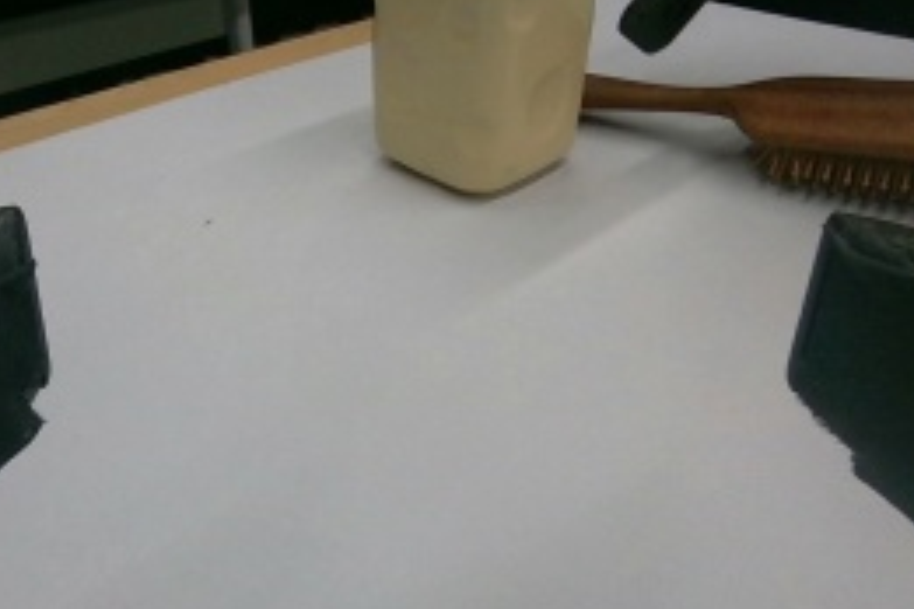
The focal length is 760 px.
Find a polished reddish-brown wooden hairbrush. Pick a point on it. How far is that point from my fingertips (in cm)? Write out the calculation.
Where the fingertips would meet: pixel (433, 309), depth ≈ 11.2 cm
Polished reddish-brown wooden hairbrush: pixel (908, 120), depth ≈ 32.8 cm
Ahead = object depth - fingertip depth = 32.8 - 11.2 = 21.6 cm
Right of the fingertips ≈ 22.8 cm
Down from the fingertips ≈ -6.9 cm
Distance = √(ahead² + right² + down²) = √(21.6² + 22.8² + (-6.9)²) = 32.2 cm
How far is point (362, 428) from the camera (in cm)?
23.6
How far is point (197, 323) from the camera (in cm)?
28.1
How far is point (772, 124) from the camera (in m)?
0.347
